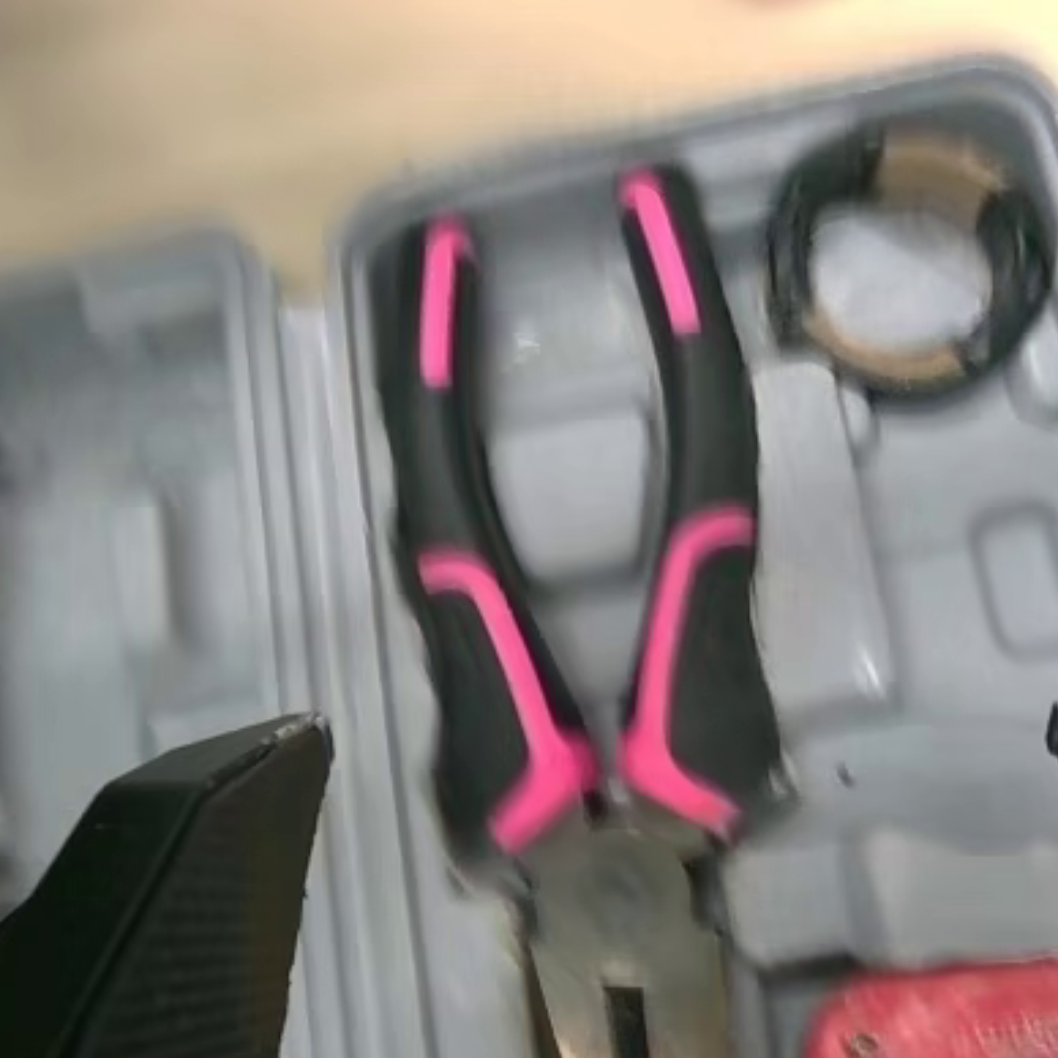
Q: Calculate the distance from the black tape roll at 876,167 to the tool case at 985,554.
A: Approximately 2.6 in.
Q: How wide does the hand have to open to take the black tape roll?
A: Approximately 1.7 in.
